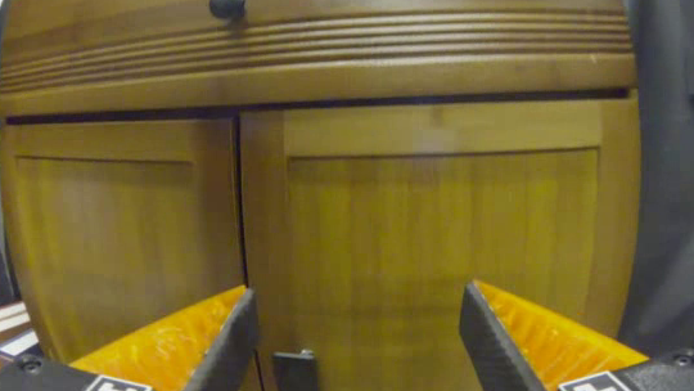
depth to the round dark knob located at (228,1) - 23.0 cm
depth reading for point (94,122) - 27.2 cm
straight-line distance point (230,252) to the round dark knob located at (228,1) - 18.9 cm
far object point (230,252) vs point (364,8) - point (230,252)
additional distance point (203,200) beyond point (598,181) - 3.9 cm
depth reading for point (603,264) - 23.8 cm
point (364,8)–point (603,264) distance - 25.0 cm
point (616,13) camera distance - 21.1 cm
